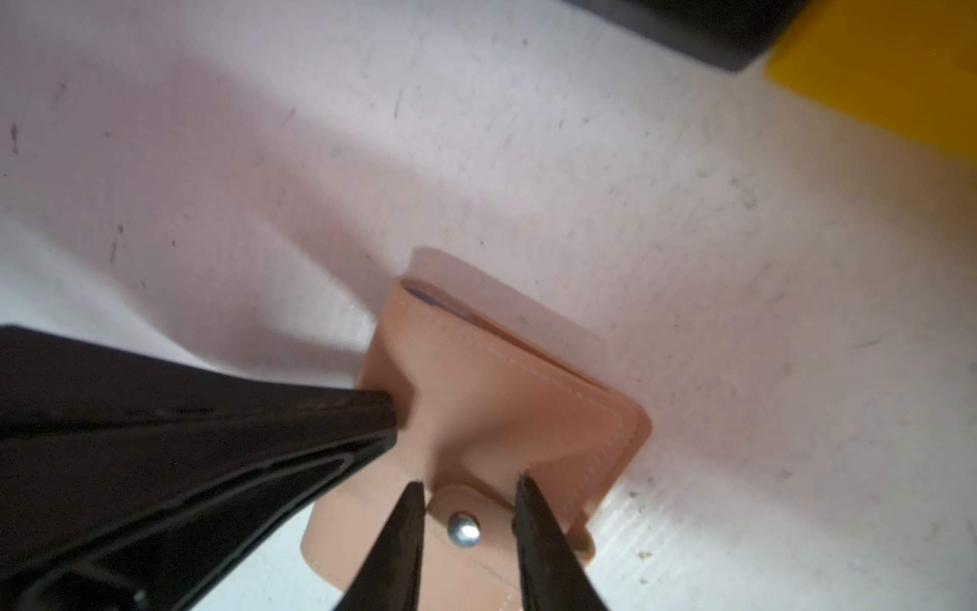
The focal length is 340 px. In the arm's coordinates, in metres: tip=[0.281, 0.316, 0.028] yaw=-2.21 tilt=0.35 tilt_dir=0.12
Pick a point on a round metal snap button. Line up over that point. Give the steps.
Round metal snap button: pixel (464, 529)
Going straight down, the gripper lands at: (480, 480)
Gap right in the image ≈ -0.004 m
Gap up in the image ≈ -0.010 m
Image right, in the arm's axes = (cos(yaw), sin(yaw)) = (cos(-2.21), sin(-2.21)) = (-0.597, -0.803)
Image up, in the arm's axes = (-sin(yaw), cos(yaw)) = (0.803, -0.597)
Move = gap right * image right + gap up * image up = -0.004 * (-0.597, -0.803) + (-0.010) * (0.803, -0.597) = (-0.006, 0.009) m
New position = tip + move = (0.281, 0.316) + (-0.006, 0.009) = (0.275, 0.325) m
Distance to move = sqrt((-0.006)^2 + 0.009^2) = 0.011 m
Lined up before the move (within 0.02 m)? 0.011 < 0.02, so yes
